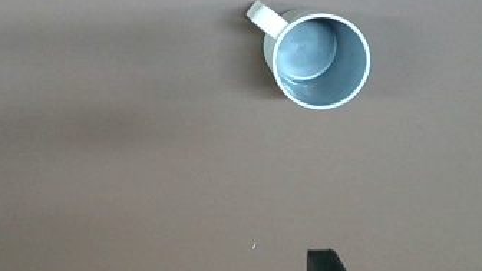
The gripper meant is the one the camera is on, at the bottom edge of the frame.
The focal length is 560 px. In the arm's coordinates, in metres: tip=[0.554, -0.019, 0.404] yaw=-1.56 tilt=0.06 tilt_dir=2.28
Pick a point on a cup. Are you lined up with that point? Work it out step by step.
Cup: pixel (317, 55)
Going straight down, the gripper lands at: (187, 54)
Gap right in the picture ≈ 0.129 m
Gap up in the picture ≈ 0.001 m
Picture right, in the arm's axes = (cos(yaw), sin(yaw)) = (cos(-1.56), sin(-1.56)) = (0.011, -1.000)
Picture up, in the arm's axes = (-sin(yaw), cos(yaw)) = (1.000, 0.011)
Move = gap right * picture right + gap up * picture up = 0.129 * (0.011, -1.000) + 0.001 * (1.000, 0.011) = (0.002, -0.129) m
Target = tip + move = (0.554, -0.019) + (0.002, -0.129) = (0.556, -0.148) m
Distance to move = sqrt(0.002^2 + (-0.129)^2) = 0.129 m
Lined up (within 0.02 m)? 0.129 >= 0.02, so no
